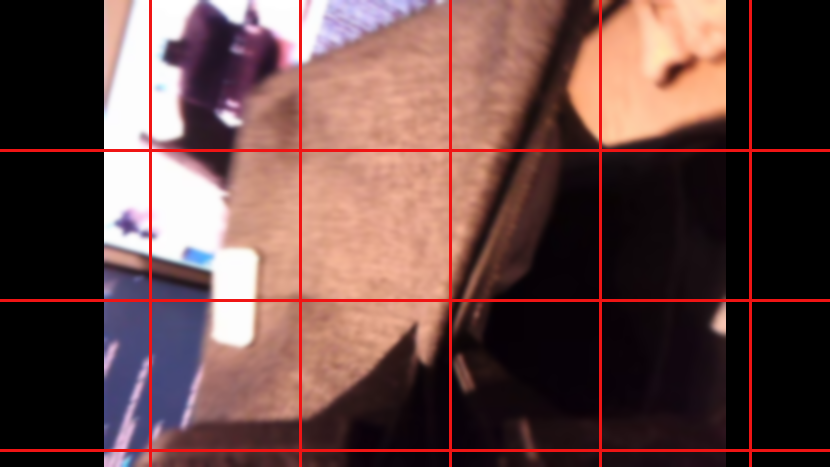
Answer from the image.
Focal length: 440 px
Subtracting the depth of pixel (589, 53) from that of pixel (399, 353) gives -35 centimeters.
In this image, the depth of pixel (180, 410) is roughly 47 centimeters.
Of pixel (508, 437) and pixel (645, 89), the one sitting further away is pixel (645, 89).
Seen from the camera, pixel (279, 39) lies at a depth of 48 centimeters.
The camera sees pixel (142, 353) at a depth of 47 centimeters.
